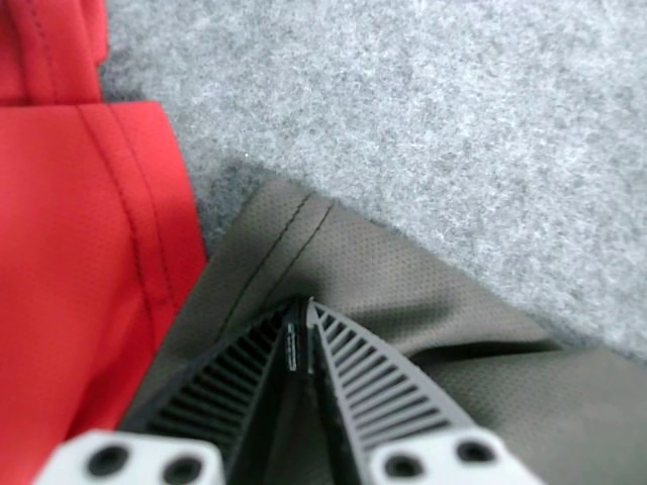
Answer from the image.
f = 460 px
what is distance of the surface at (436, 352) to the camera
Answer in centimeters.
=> about 13.6 cm
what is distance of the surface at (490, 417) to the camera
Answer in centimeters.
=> about 13.3 cm
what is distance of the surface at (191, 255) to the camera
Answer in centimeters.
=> about 13.7 cm
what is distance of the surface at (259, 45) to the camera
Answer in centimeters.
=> about 14.3 cm
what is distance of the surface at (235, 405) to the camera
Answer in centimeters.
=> about 8.9 cm
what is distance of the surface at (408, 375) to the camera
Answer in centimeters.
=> about 9.2 cm
